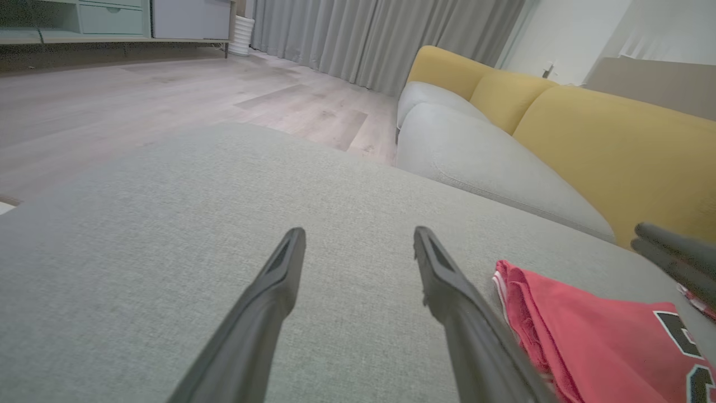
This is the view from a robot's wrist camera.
how far is it pixel <465, 137> to the garment located at <588, 331>
Report lengths in m. No need to be exact. Leave out the unit.

0.8

Pixel <531, 43> — depth? Report lengths in m. No need to be exact. Leave out the unit.

2.5

Out of pixel <167, 33> and the garment located at <588, 331>, which is closer in?

garment located at <588, 331>

How far is pixel <437, 198> from me, looking through this camera? Report lengths in m. No need to be exact. Leave out the unit.

0.4

I'd like to know the distance between pixel <373, 42> and pixel <167, 33>. Report lengths in m. No need to be exact. Leave out the unit.

2.3

In this picture, how far from the camera is pixel <373, 42>? Report lengths in m. No need to be exact. Leave out the unit.

3.3

So how far away from us is pixel <340, 206> in this picture? Report lengths in m. No need to be exact. Leave out the unit.

0.3

Estimate depth: pixel <447, 24>. Report lengths in m. No need to be exact. Leave out the unit.

3.1

